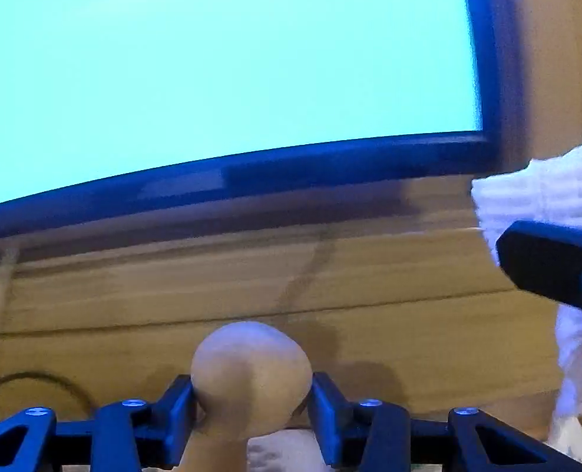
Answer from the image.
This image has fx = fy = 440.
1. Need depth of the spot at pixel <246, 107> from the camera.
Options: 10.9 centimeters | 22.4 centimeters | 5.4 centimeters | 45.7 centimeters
22.4 centimeters
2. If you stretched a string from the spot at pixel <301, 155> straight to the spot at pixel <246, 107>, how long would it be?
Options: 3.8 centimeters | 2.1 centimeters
3.8 centimeters
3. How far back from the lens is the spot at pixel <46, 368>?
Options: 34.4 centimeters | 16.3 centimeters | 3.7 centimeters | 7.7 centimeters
34.4 centimeters
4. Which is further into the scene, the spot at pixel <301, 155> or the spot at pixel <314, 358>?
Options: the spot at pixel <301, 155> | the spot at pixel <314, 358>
the spot at pixel <314, 358>
